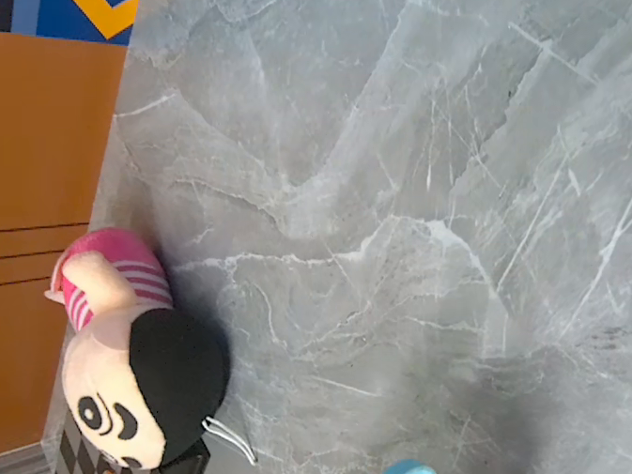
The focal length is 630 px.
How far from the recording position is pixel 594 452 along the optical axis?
0.820 feet

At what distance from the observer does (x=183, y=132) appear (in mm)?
521

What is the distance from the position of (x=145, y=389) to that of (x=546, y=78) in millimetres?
321

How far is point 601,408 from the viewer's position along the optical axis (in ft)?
0.801

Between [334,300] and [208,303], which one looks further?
[208,303]

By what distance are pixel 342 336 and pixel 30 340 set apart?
553 mm

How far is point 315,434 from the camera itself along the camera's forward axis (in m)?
0.429

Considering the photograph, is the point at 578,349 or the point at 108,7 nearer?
the point at 578,349

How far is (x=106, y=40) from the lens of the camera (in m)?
0.606

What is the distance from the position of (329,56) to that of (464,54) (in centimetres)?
10.1

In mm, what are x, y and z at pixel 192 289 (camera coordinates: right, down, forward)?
(-87, 39, 544)

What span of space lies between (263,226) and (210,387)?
0.118 metres

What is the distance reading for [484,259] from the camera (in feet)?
0.955

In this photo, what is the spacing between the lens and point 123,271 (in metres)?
0.525

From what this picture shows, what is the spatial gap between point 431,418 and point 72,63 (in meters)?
0.431

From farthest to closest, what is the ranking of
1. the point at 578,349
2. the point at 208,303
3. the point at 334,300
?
the point at 208,303, the point at 334,300, the point at 578,349

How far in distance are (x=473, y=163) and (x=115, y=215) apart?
1.418ft

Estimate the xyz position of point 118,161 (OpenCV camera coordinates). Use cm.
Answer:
(-15.5, -5.9, 62.4)

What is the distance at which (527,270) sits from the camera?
0.270 m

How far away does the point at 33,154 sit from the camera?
66.1 cm

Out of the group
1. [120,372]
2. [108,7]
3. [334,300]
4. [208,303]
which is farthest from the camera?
[108,7]

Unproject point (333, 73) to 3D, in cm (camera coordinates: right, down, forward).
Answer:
(1.4, -8.5, 36.9)
